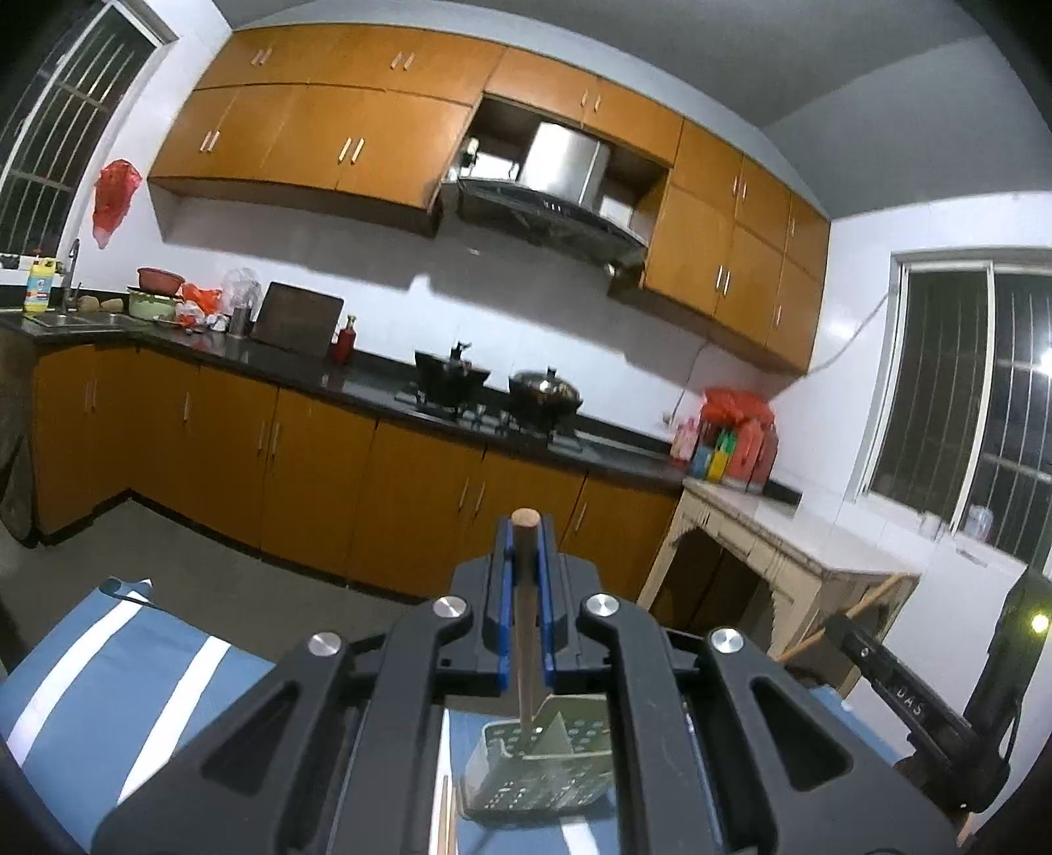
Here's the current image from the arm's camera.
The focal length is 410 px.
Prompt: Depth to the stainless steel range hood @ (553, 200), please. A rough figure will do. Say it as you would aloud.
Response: One thousand three hundred fifty-nine millimetres

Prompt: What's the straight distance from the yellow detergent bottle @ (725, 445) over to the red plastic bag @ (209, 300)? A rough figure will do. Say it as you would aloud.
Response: Two thousand eight hundred twenty-five millimetres

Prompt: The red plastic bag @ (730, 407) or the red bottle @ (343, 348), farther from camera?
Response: The red plastic bag

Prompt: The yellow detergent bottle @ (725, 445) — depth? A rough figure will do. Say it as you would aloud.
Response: Two thousand twenty-three millimetres

